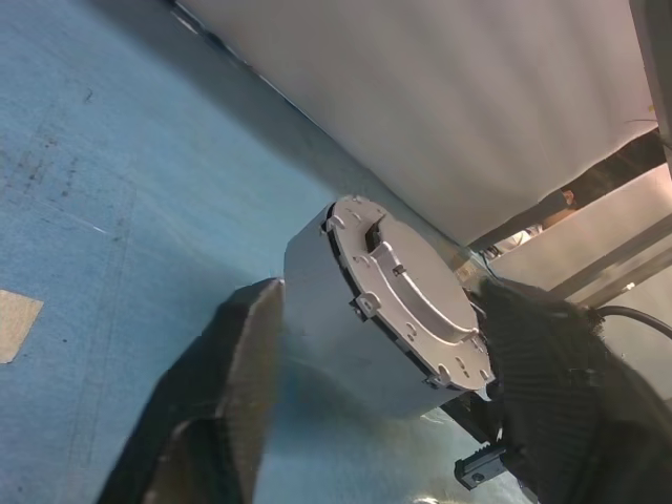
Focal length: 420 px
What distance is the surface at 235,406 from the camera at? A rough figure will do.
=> 0.07 m
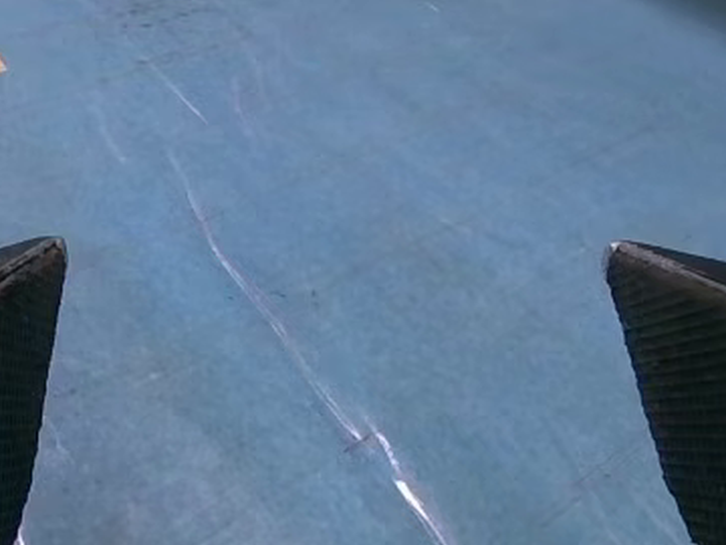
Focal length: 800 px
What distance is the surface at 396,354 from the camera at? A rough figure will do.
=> 0.21 m
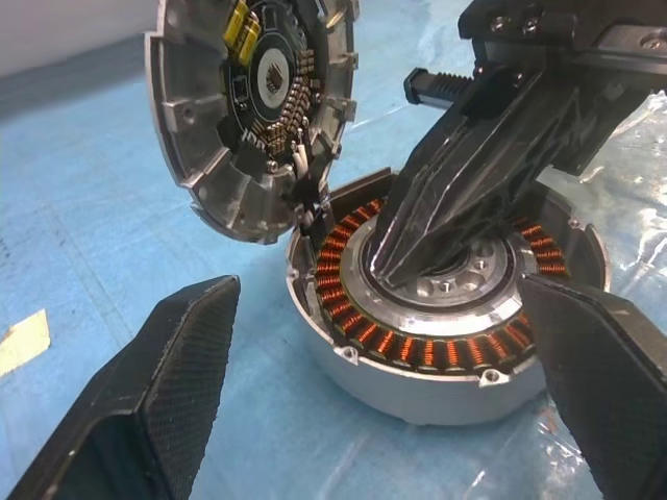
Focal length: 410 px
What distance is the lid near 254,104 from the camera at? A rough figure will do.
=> 0.11 m
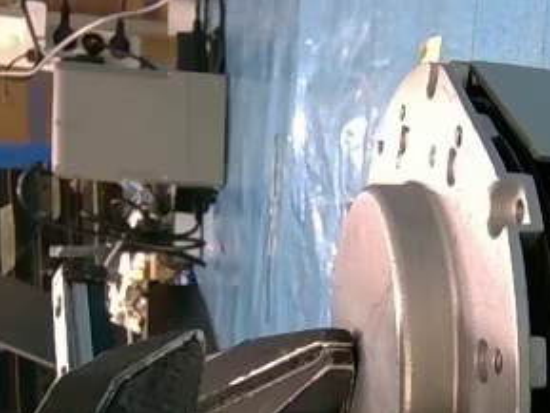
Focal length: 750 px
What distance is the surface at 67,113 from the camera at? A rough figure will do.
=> 0.76 m
